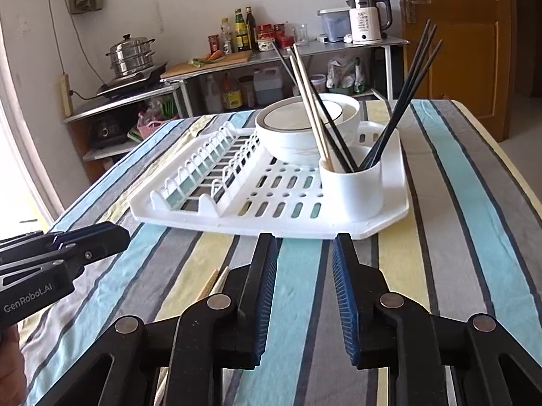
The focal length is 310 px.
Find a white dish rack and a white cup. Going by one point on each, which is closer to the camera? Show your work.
White dish rack: at (253, 185), depth ≈ 42.8 cm
White cup: at (352, 197), depth ≈ 31.0 cm
Comparison: 31.0 < 42.8
Closer to the camera: white cup
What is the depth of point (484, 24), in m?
1.39
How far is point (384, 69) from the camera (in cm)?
162.5
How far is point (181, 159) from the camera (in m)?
0.54
